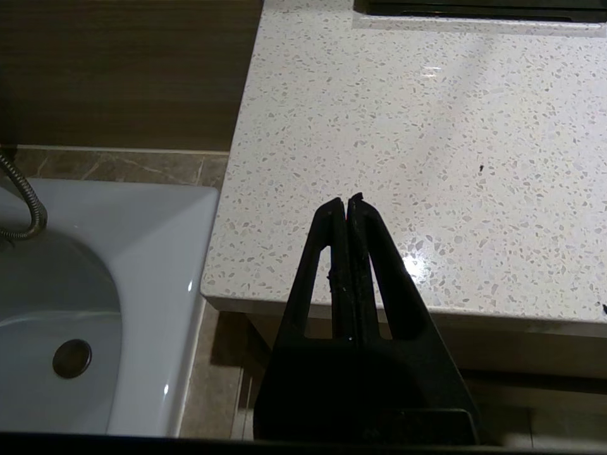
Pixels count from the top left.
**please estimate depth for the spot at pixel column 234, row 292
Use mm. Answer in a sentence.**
From the lens, the spot at pixel column 234, row 292 is about 264 mm away.

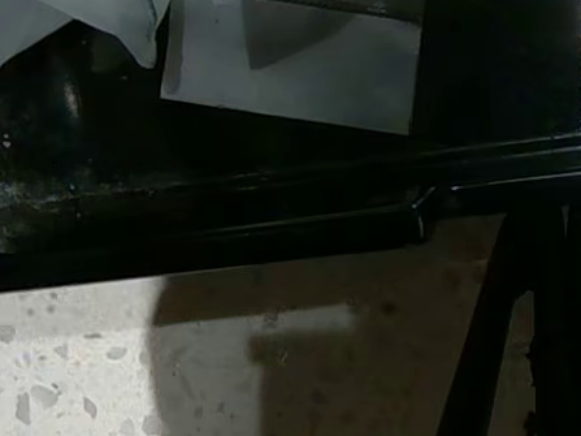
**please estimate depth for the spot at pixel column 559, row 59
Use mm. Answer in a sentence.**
From the lens, the spot at pixel column 559, row 59 is about 136 mm away.

